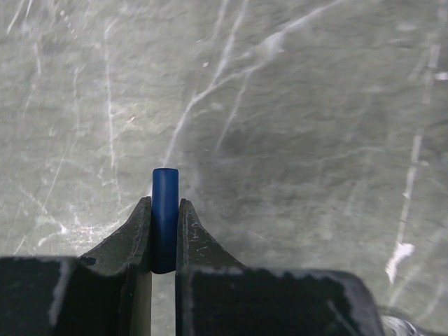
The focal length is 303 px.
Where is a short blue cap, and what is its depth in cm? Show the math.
Pixel: (164, 185)
Edges: (163, 273), (165, 168)
Size in pixels = √((165 − 163)² + (273 − 168)²) = 105 px
Physical size ≈ 4.1 cm
Depth = focal length × physical size / size in pixels = 303 × 4.1 / 105 = 11.8 cm
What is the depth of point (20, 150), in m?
0.210
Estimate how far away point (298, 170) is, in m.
0.213
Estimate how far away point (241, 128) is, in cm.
20.9
